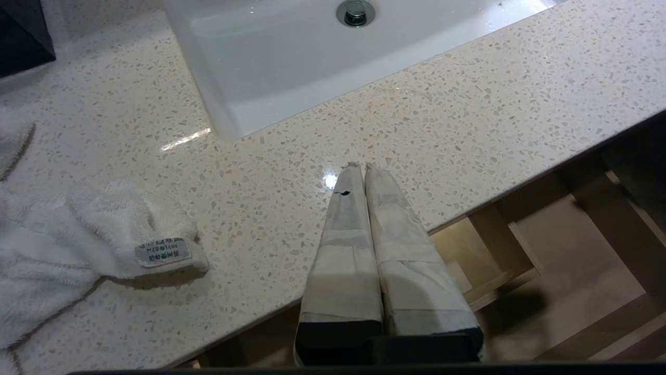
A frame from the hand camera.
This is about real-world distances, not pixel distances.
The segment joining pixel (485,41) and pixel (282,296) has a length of 10.5 inches.
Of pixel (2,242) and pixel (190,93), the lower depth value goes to pixel (2,242).
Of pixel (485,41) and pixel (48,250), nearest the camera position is pixel (48,250).
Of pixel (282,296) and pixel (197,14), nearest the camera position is pixel (282,296).
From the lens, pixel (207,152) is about 9.9 inches away.
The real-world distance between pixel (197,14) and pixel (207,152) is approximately 12.0 inches.
